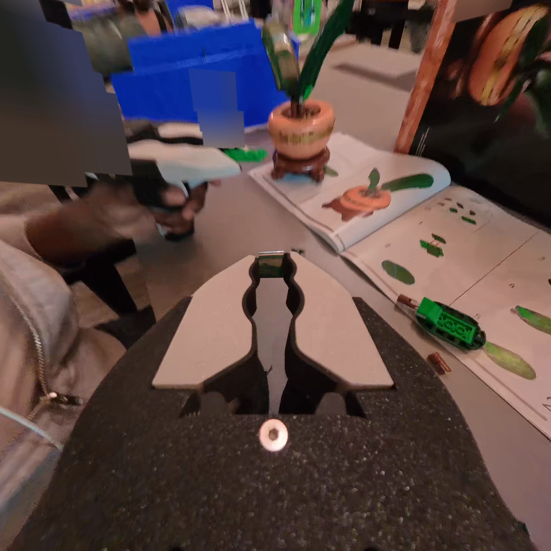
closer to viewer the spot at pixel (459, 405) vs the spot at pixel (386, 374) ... The spot at pixel (386, 374).
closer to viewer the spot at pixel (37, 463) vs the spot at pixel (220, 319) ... The spot at pixel (220, 319).
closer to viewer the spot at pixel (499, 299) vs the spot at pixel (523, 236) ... The spot at pixel (499, 299).
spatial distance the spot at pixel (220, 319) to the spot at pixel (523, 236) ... 30.8 cm.
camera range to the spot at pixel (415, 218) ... 25.2 cm.
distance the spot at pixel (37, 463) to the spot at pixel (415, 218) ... 36.8 cm.
